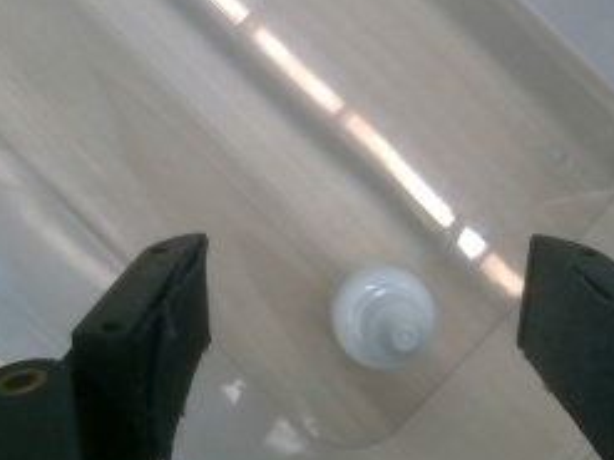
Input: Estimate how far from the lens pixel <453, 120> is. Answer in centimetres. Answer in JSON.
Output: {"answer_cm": 21.4}
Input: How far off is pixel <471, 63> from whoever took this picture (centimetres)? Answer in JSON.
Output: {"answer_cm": 21.5}
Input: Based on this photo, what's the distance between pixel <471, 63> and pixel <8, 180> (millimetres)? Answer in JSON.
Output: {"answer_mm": 189}
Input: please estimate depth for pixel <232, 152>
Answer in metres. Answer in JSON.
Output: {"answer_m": 0.214}
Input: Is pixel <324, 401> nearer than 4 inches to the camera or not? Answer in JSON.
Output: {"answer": false}
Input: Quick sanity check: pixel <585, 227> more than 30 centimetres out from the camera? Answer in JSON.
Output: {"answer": false}
